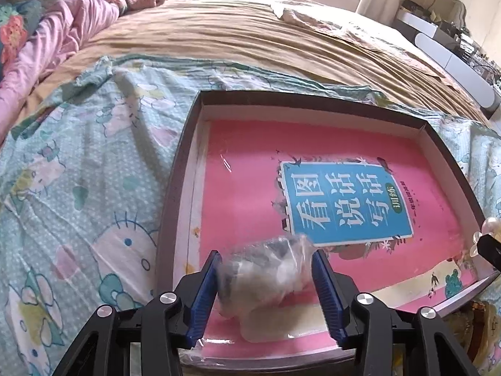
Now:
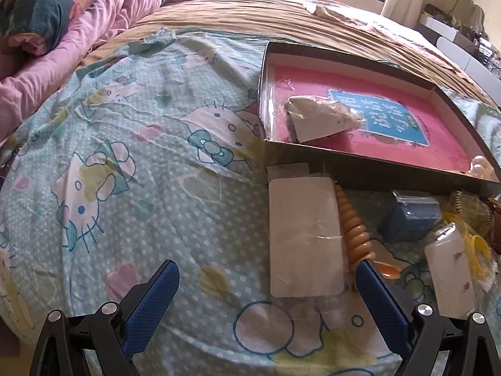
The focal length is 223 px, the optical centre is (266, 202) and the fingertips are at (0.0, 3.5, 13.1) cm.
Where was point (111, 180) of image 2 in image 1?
[47, 326]
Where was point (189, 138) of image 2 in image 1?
[100, 288]
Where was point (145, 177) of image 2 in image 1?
[73, 334]
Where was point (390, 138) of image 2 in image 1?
[361, 245]
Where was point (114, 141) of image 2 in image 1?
[37, 272]
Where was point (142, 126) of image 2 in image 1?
[60, 247]
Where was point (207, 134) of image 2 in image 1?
[118, 281]
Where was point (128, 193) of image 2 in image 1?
[64, 348]
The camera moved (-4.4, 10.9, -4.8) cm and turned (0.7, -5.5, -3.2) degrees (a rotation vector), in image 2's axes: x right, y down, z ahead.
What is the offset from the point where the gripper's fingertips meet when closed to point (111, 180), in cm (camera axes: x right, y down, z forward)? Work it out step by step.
Same point in image 1: (47, 326)
Lens distortion: too large to triangulate
Depth by eye ≈ 15.0 cm
Right of the camera ≈ -12.6 cm
Down from the camera ≈ -1.8 cm
Offset = (right, down, depth) - fingertips = (-12.6, -1.8, 15.0) - (0.0, 3.5, 13.1) = (-12.6, -5.3, 1.9) cm
Between the fingers? no
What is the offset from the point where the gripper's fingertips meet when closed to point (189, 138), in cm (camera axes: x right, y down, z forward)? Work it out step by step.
Same point in image 1: (100, 288)
Lens distortion: too large to triangulate
Depth by eye ≈ 17.8 cm
Right of the camera ≈ -6.6 cm
Down from the camera ≈ -5.6 cm
Offset = (right, down, depth) - fingertips = (-6.6, -5.6, 17.8) - (0.0, 3.5, 13.1) = (-6.6, -9.1, 4.7) cm
Between the fingers? no
